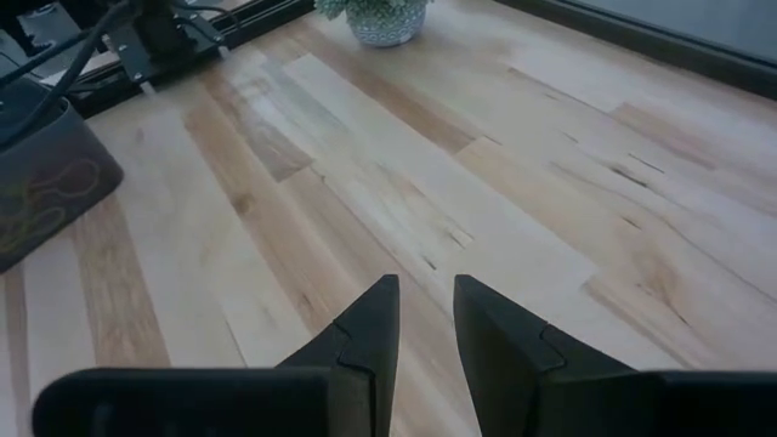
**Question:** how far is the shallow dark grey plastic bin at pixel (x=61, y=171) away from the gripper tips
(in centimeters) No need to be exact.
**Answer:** Roughly 38 centimetres

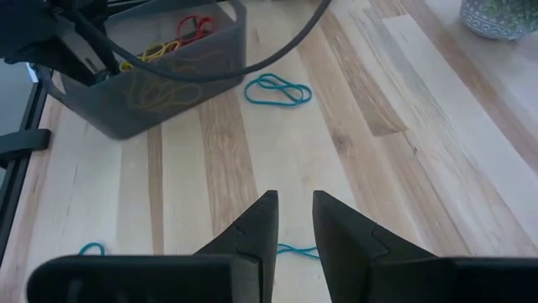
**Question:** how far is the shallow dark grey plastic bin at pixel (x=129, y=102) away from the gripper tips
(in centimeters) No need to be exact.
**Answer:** Roughly 22 centimetres

